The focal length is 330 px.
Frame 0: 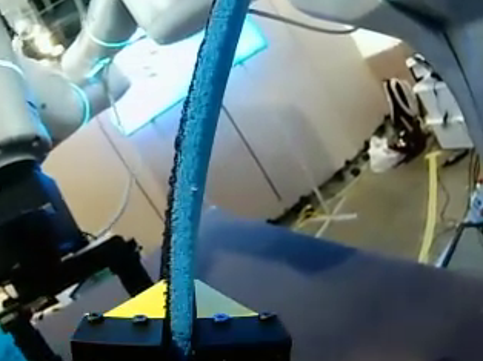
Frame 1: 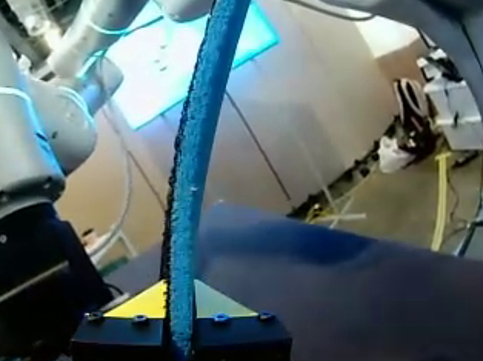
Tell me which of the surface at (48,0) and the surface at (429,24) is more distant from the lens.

the surface at (48,0)

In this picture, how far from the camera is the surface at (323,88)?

2.45m

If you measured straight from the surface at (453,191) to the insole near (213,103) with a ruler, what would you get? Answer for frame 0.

1.93m

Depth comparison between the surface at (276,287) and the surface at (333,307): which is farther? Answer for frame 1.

the surface at (276,287)

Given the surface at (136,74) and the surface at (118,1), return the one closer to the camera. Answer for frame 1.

the surface at (118,1)

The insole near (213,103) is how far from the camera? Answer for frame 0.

0.07m

